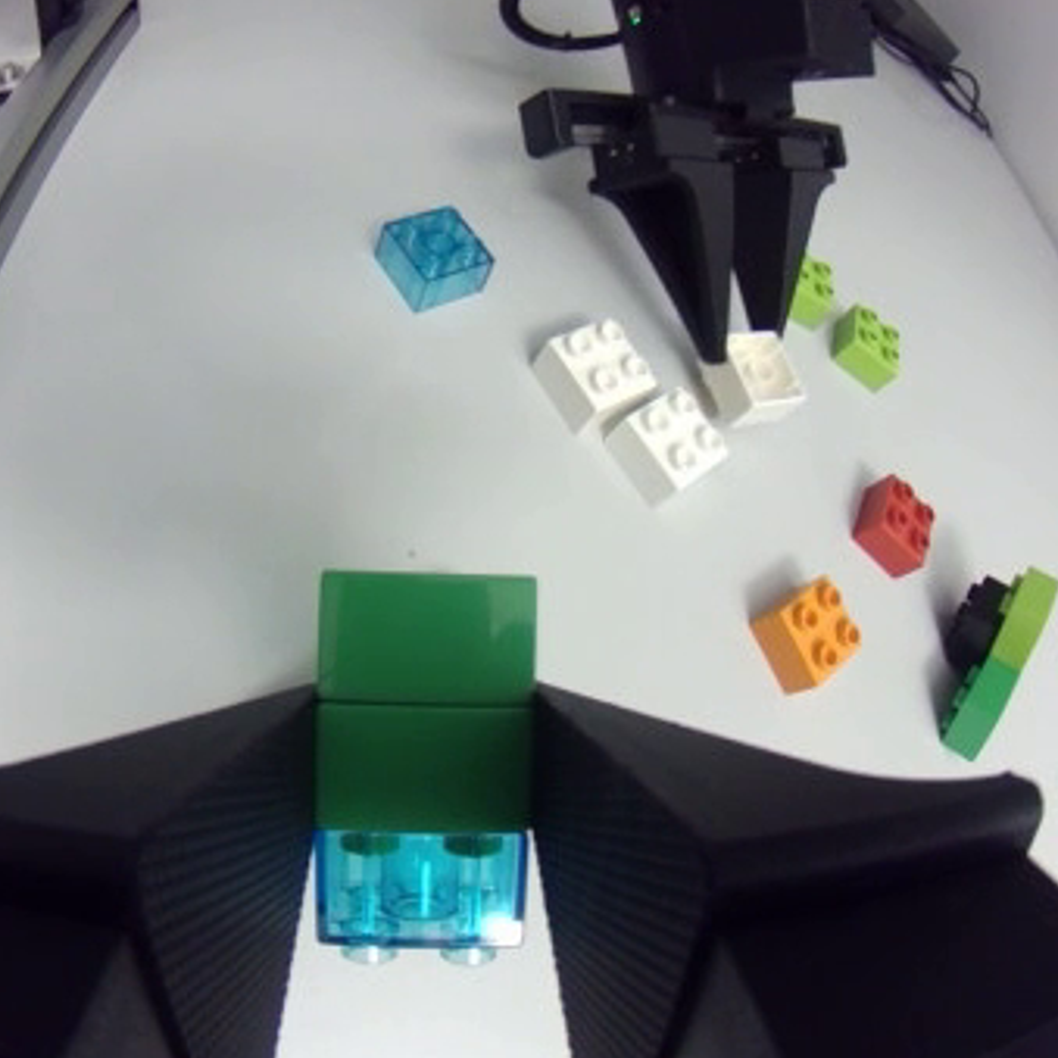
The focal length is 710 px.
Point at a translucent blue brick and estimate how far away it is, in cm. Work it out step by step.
Pixel: (438, 263)
Edges: (388, 272), (480, 241)
Apparent size = sqrt((480 - 388)**2 + (272 - 241)**2) = 97 px
Physical size ~ 3.6 cm
Distance from the camera = focal length * physical size / apparent size = 710 * 3.6 / 97 = 26.4 cm
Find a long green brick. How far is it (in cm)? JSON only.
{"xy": [978, 703], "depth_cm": 22.4}
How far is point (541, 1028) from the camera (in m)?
0.174
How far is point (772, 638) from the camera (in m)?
0.232
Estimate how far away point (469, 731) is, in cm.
9.7
